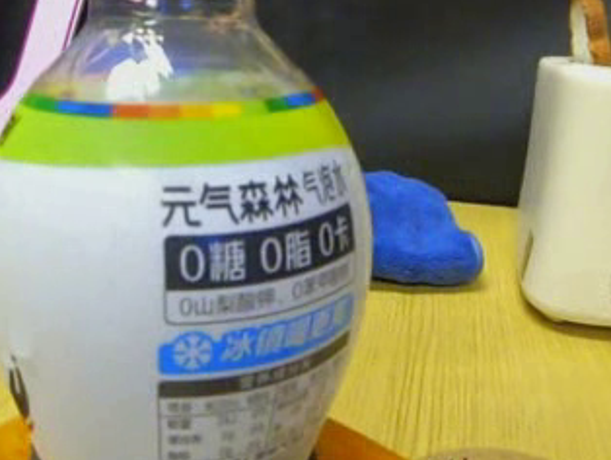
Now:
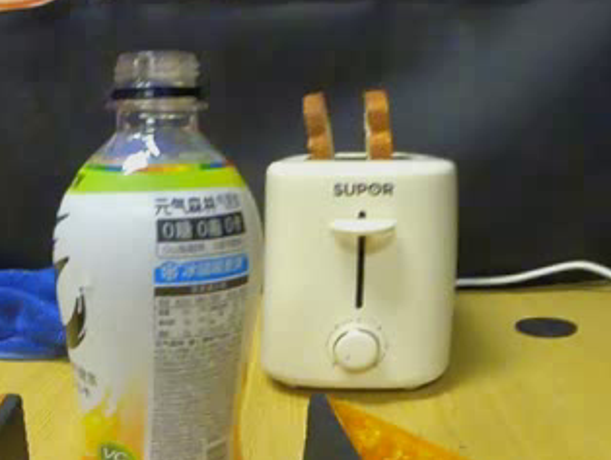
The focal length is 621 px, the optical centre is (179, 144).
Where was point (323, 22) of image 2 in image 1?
out of view
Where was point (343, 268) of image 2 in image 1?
out of view
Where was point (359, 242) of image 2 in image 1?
out of view
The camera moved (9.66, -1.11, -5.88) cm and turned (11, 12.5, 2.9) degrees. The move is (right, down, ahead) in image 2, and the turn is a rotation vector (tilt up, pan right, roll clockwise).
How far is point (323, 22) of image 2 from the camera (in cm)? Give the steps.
Same point in image 1: out of view, so can't triangulate
Depth: about 70.1 cm
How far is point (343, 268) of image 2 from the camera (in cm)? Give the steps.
Same point in image 1: out of view, so can't triangulate
Depth: about 37.1 cm
